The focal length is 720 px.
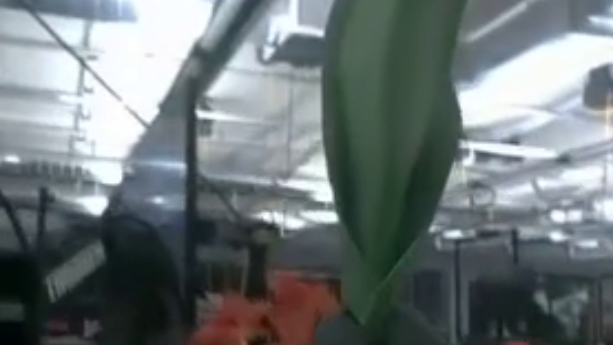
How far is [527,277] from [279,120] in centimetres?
210.9

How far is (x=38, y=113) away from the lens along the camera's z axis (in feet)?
16.358

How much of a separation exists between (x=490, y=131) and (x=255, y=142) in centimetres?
177.9

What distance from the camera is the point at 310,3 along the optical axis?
3.976 m

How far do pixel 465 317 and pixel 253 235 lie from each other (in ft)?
11.994

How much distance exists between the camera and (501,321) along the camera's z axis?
503.0cm

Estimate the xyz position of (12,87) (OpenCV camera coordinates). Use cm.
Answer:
(-205.9, -59.3, 501.8)

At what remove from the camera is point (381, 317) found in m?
0.099

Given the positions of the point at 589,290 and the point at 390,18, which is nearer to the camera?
the point at 390,18

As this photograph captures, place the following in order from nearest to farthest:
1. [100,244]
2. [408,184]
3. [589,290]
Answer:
[408,184]
[100,244]
[589,290]

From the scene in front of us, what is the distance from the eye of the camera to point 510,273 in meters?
5.163

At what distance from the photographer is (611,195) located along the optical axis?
533.6 centimetres

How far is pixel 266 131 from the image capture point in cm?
513.4

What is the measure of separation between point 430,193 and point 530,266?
5.354 meters

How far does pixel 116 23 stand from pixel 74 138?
1403mm

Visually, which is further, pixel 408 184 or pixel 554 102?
pixel 554 102

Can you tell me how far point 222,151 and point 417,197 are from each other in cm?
507.3

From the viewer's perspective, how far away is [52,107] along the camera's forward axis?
196.82 inches

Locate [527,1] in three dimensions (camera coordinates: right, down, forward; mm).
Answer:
(1308, -1010, 4309)

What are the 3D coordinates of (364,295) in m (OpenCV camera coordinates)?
(0.009, 0.019, 0.110)

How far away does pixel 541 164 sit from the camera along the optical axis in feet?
17.874

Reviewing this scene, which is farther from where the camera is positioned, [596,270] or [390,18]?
[596,270]

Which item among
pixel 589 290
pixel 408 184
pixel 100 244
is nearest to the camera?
pixel 408 184
